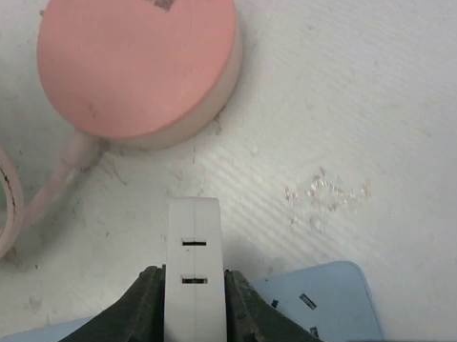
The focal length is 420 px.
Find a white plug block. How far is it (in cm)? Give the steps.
Pixel: (194, 267)
Opposite edges: (164, 309), (225, 309)
Apparent size = 225 - 164 = 61 px
Real size ≈ 1.6 cm
Depth = focal length · real size / apparent size = 420 · 1.6 / 61 = 11.0 cm
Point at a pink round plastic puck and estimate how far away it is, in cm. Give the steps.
Pixel: (140, 54)
Opposite edges: (39, 72), (238, 72)
Apparent size = 238 - 39 = 199 px
Real size ≈ 9.6 cm
Depth = focal length · real size / apparent size = 420 · 9.6 / 199 = 20.3 cm
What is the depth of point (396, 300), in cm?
17.7
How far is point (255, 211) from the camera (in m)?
0.20
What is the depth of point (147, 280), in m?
0.13
